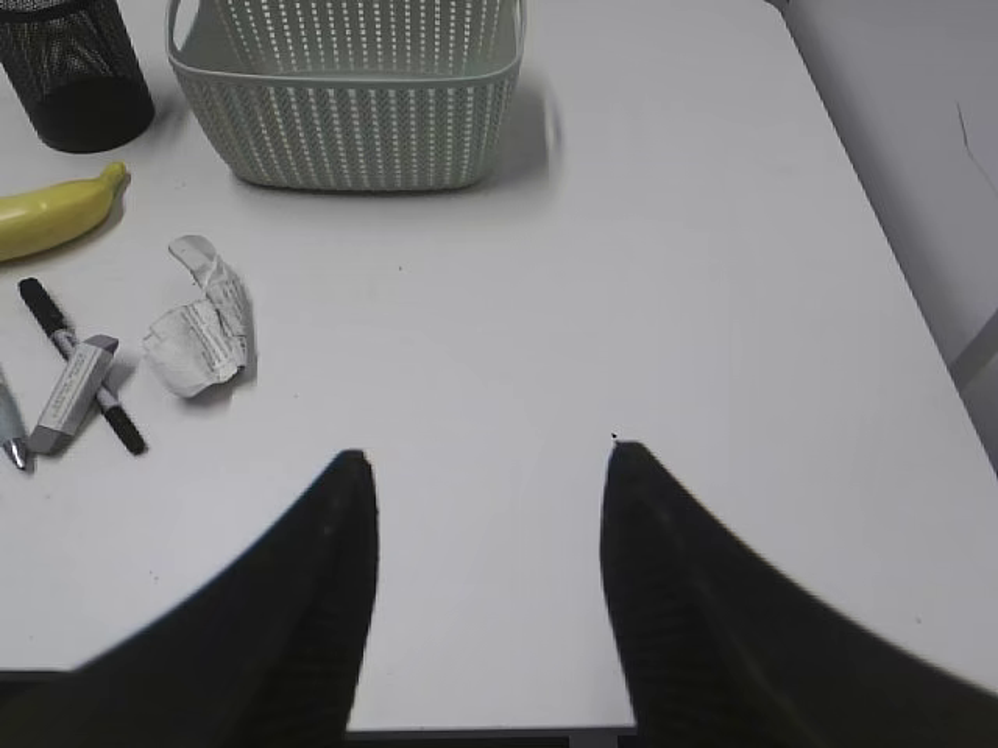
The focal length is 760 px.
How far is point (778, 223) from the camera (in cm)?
48.2
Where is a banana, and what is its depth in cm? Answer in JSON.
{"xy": [39, 218], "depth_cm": 43.4}
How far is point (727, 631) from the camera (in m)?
0.07
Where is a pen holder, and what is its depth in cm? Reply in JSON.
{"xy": [67, 55], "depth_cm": 46.7}
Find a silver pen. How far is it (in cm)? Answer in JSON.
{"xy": [11, 427], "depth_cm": 36.6}
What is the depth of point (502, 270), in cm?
45.0
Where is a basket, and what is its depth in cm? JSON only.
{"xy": [317, 94], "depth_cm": 41.7}
